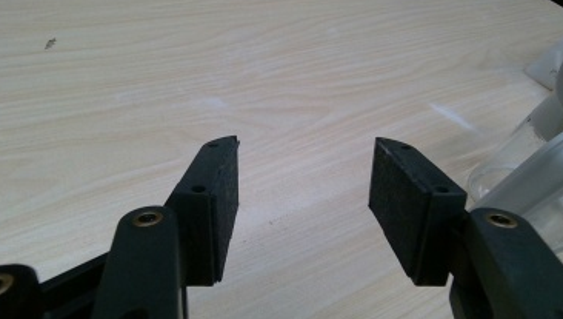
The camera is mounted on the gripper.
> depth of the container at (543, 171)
about 6.3in
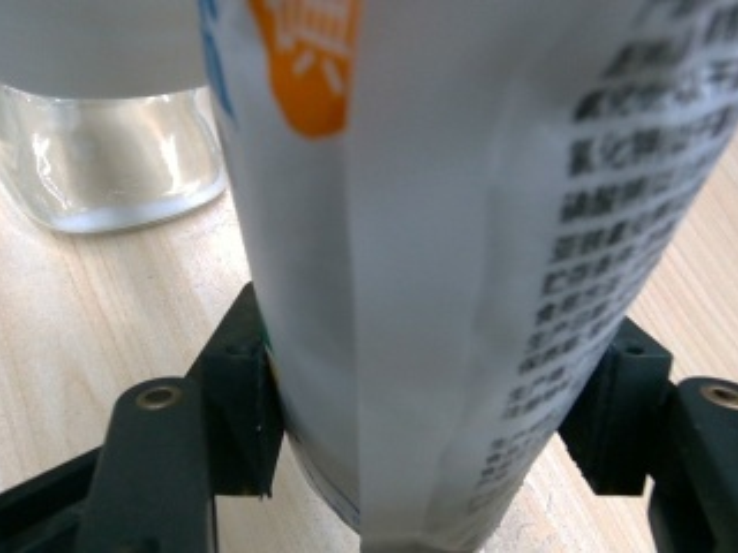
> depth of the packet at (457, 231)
about 1.8in
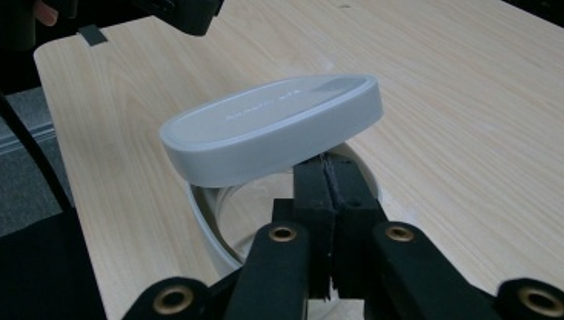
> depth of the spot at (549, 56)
about 15.2in
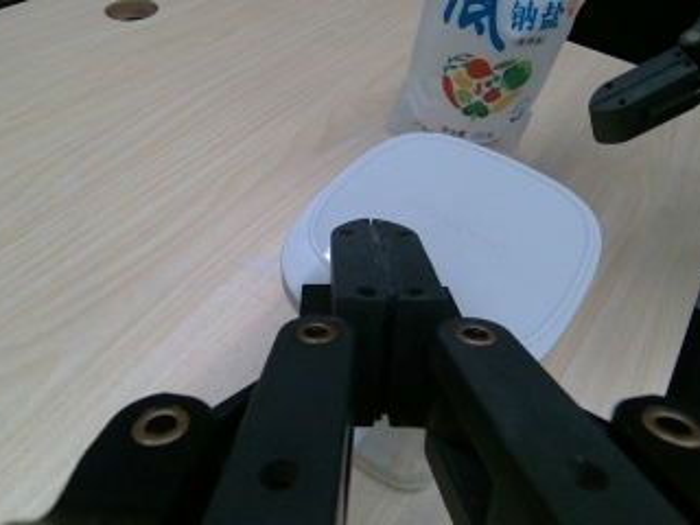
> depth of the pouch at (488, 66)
about 10.5in
